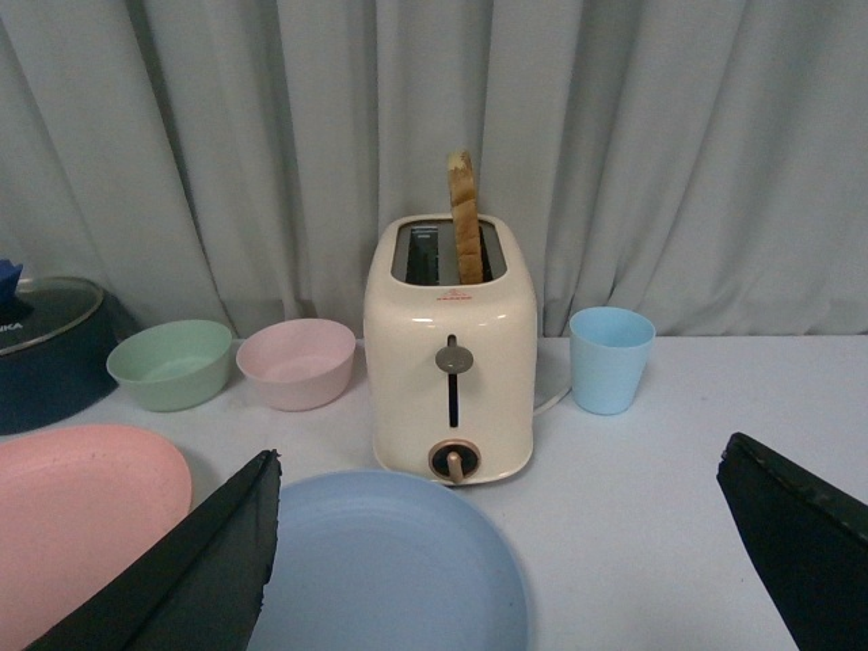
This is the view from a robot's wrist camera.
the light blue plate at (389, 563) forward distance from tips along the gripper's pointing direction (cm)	17
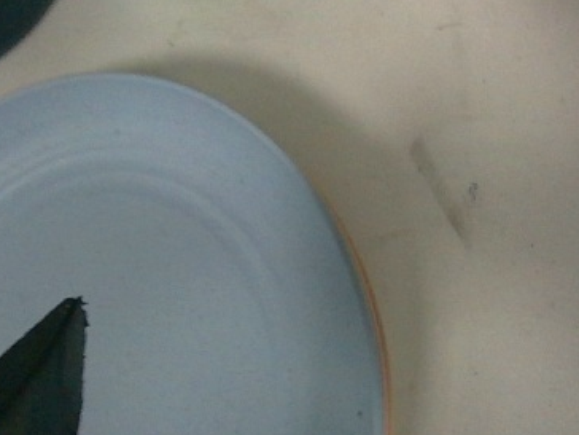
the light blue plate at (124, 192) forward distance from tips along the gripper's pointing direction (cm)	14
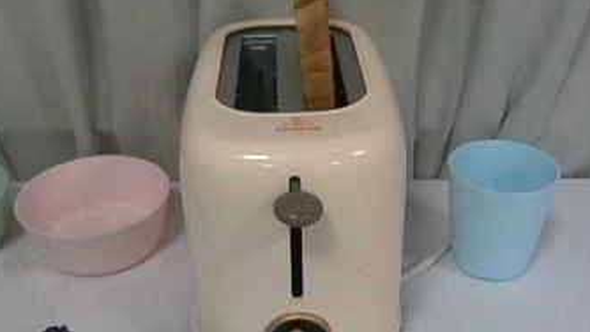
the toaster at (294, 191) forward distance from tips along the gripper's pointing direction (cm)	23
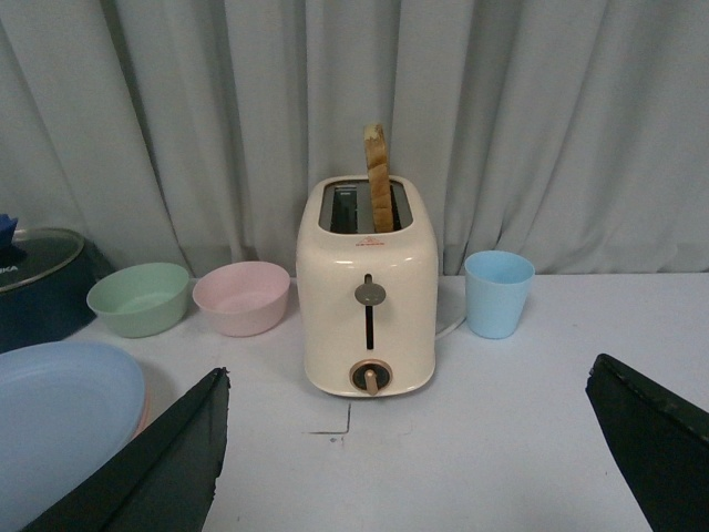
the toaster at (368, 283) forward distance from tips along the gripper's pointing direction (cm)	23
